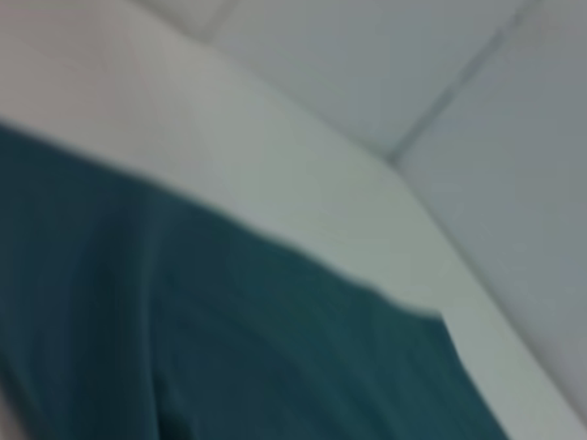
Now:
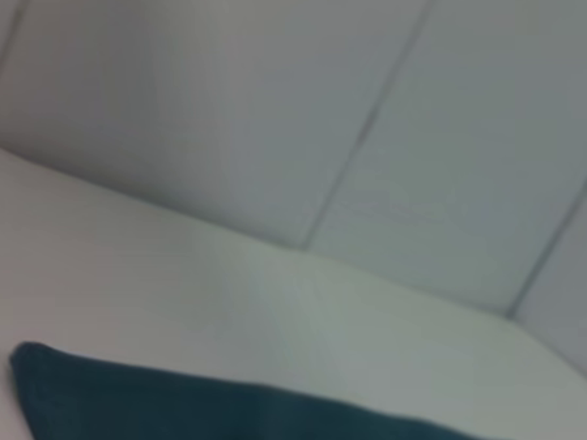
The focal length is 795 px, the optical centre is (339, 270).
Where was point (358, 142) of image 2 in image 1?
out of view
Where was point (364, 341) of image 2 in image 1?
[252, 158]
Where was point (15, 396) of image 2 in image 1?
out of view
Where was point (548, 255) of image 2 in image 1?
[443, 112]
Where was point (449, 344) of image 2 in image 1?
[331, 178]
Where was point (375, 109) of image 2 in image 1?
out of view
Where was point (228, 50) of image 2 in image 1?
out of view
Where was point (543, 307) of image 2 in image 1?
[424, 162]
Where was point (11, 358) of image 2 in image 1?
out of view
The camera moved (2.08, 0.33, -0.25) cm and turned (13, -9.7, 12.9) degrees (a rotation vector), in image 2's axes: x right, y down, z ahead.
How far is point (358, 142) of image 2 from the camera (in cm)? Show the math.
In image 1: out of view, so can't triangulate
Estimated depth ~ 97.7 cm
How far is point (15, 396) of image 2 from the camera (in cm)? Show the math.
In image 1: out of view, so can't triangulate
Estimated depth ~ 42.6 cm
